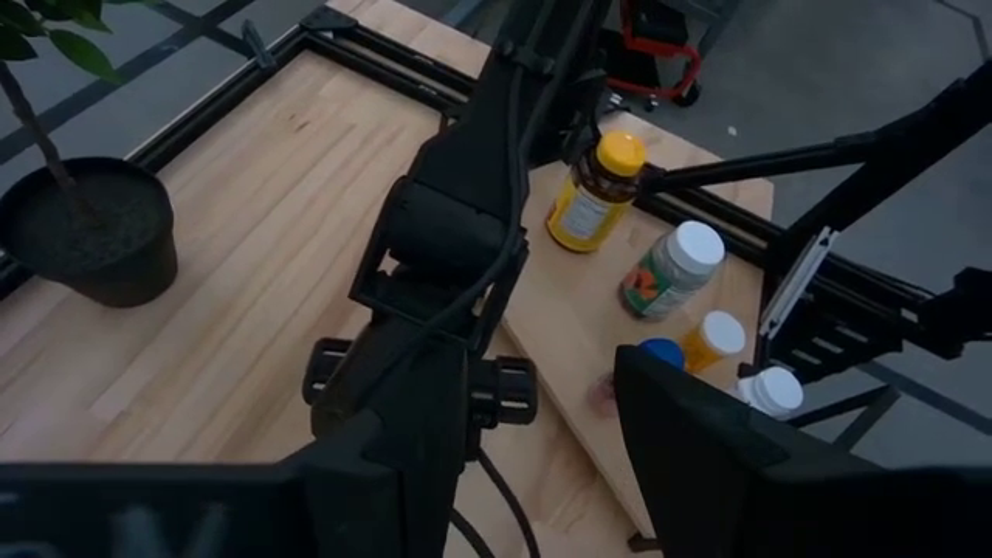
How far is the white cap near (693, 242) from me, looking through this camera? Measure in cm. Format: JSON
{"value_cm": 46.6}

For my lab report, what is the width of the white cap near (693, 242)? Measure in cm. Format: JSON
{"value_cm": 5.1}

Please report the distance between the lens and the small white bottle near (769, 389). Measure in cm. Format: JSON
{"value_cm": 44.3}

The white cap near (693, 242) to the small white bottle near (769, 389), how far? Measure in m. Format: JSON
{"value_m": 0.147}

